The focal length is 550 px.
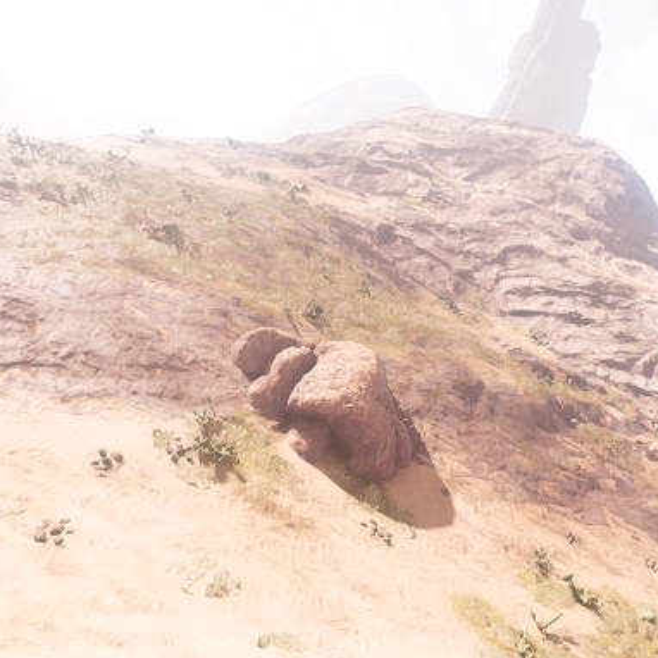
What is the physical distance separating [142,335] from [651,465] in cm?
1922

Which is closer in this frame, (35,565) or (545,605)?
(35,565)

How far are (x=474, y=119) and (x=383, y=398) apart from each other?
179 feet

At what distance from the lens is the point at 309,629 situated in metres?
8.53

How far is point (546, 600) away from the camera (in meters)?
12.0

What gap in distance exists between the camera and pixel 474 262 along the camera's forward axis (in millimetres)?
32560

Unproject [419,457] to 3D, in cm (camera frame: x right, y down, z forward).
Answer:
(267, 379, 1587)

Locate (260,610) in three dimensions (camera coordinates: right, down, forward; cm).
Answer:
(-110, 461, 871)

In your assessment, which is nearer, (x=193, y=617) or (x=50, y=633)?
(x=50, y=633)

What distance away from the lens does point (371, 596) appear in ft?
32.9

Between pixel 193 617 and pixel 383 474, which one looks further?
pixel 383 474

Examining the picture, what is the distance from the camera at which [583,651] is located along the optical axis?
10.3 m

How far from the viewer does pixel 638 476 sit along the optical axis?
19778mm

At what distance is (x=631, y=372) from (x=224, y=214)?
67.2 ft

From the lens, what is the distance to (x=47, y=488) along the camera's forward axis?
1026 centimetres

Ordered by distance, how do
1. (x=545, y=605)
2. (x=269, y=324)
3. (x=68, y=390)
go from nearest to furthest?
(x=545, y=605), (x=68, y=390), (x=269, y=324)

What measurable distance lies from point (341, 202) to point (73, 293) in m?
20.9

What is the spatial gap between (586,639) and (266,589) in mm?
6851

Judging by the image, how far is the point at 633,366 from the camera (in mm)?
26757

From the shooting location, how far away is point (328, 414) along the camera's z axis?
14.2 m

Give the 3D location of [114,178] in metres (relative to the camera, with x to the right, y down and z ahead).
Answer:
(-8.31, -5.79, 22.22)

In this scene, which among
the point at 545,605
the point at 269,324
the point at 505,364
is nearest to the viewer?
the point at 545,605

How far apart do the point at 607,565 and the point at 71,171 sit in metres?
22.8
